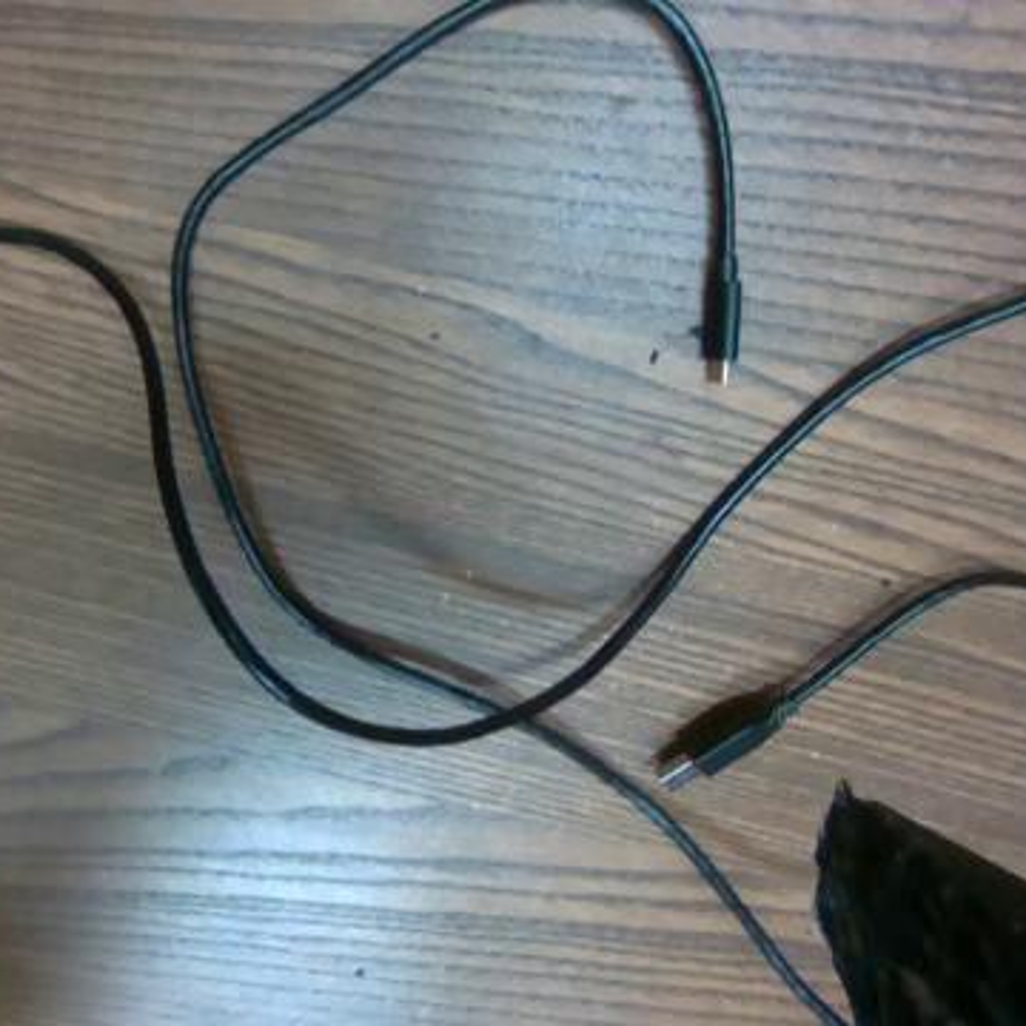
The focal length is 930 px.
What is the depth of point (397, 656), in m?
0.297
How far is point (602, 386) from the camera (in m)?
0.276
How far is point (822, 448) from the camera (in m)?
0.278
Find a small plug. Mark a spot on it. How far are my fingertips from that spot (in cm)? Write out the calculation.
Where the fingertips would meet: at (370, 842), depth ≈ 9.5 cm
Small plug: at (728, 731), depth ≈ 29.3 cm
Forward = object depth − fingertip depth = 29.3 − 9.5 = 19.8 cm
Right of the fingertips ≈ 11.1 cm
Down from the fingertips ≈ 3.5 cm
Straight-line distance = √(forward² + right² + down²) = √(19.8² + 11.1² + 3.5²) = 23.0 cm
